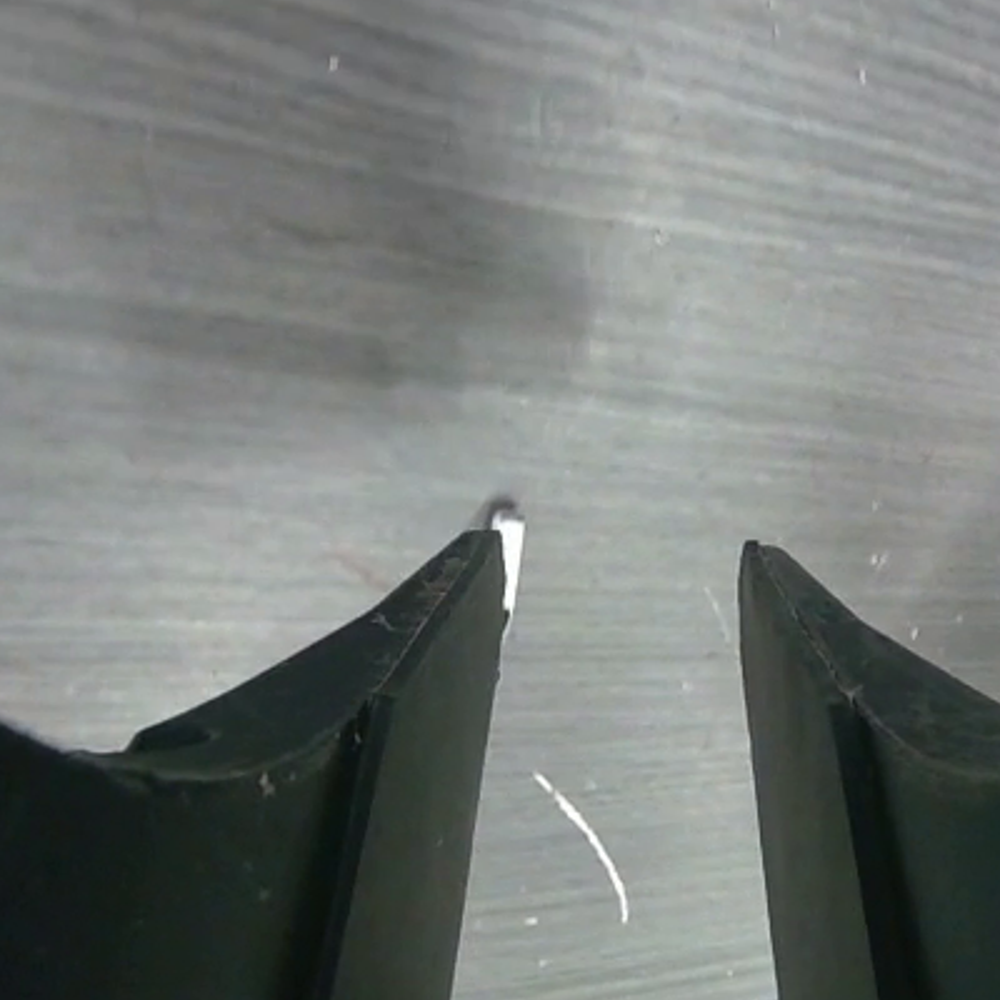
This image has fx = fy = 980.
How far left or right of the fingertips is the white scrap at (571,813)? No need to be exact.
=> left by 12 millimetres
